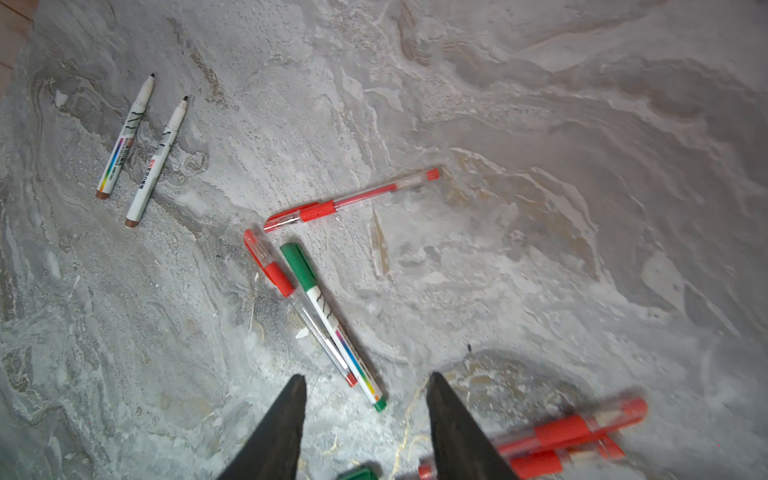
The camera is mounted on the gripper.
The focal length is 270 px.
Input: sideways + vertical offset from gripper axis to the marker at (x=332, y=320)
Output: The in-plane displacement from the gripper axis to the marker at (x=332, y=320) amounts to 2.4 cm left and 6.2 cm down.
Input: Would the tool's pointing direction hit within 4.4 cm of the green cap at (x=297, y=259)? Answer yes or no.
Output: no
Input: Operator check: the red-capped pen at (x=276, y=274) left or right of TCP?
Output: The red-capped pen at (x=276, y=274)? left.
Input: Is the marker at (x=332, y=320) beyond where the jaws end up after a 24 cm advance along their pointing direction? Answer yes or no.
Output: no
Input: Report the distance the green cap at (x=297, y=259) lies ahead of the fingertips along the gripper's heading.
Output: Looks like 12.7 cm.
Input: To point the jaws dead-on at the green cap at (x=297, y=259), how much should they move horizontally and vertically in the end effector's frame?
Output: The sideways and vertical offset from the gripper's axis to the green cap at (x=297, y=259) is 5.3 cm left and 2.7 cm down.
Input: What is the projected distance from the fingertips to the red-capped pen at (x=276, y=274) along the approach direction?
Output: Close to 12.6 cm.
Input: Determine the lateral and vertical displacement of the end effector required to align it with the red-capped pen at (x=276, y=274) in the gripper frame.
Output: In gripper coordinates, pointing the fingers straight at the red-capped pen at (x=276, y=274) calls for a shift of 7.2 cm left and 4.0 cm down.
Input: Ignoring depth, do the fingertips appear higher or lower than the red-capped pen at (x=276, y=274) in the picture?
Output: In the picture, the fingertips appear lower than the red-capped pen at (x=276, y=274).
